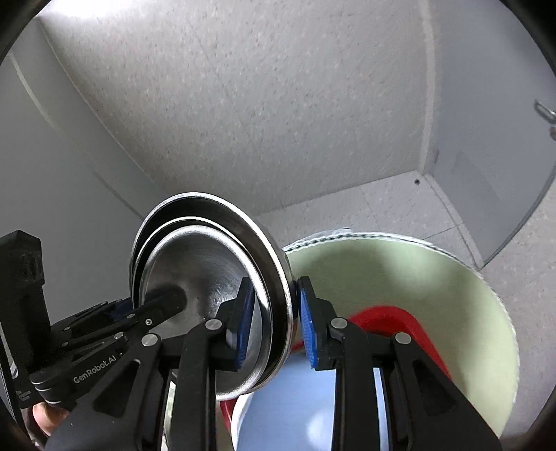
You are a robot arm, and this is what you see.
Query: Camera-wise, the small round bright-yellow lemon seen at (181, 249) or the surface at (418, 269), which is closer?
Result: Not found
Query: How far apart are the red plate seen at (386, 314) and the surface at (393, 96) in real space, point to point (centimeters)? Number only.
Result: 122.2
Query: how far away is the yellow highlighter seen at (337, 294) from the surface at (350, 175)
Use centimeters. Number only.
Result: No yellow highlighter visible
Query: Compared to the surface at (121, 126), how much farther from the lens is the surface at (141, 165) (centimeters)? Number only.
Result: 23.7
